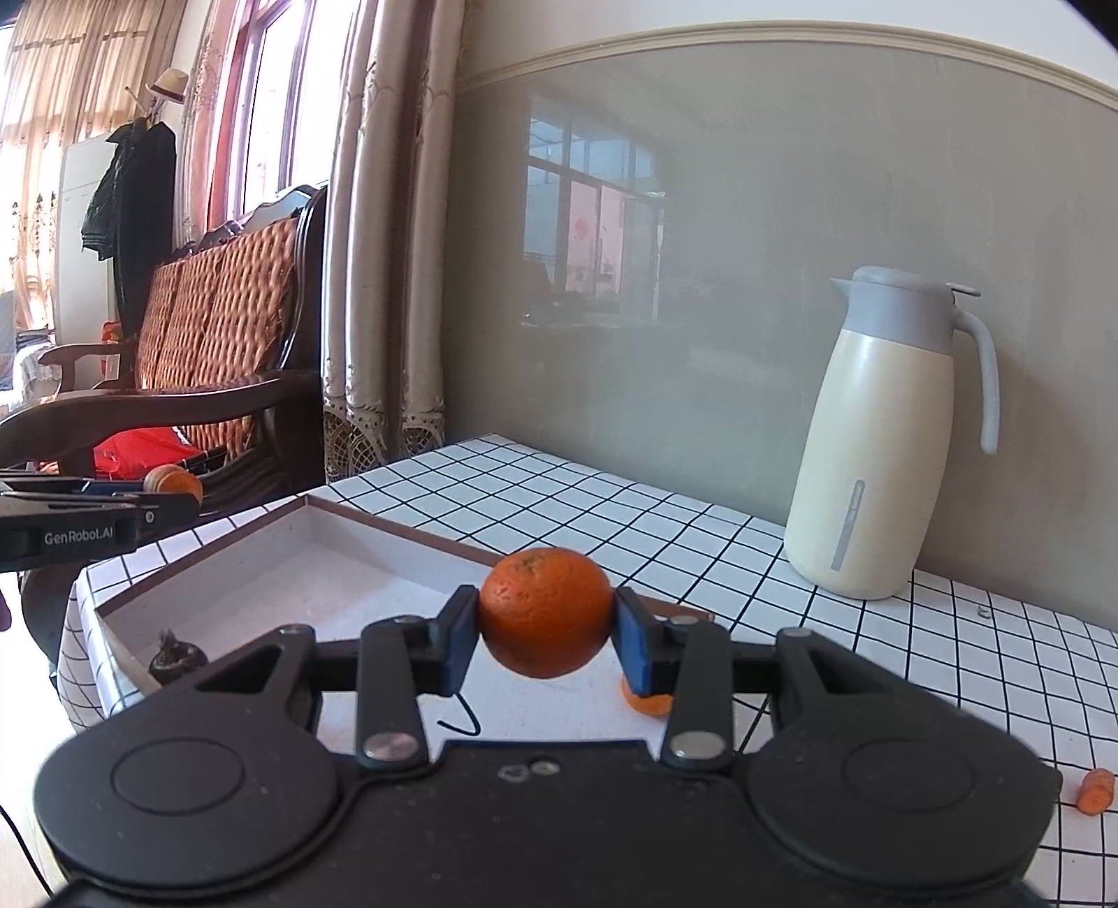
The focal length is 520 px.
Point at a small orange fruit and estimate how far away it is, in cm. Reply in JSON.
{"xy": [545, 606], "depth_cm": 12.1}
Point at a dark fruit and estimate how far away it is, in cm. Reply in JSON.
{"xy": [176, 657], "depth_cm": 23.3}
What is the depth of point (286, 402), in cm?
77.5
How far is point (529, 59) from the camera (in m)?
0.570
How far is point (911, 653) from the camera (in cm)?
31.2
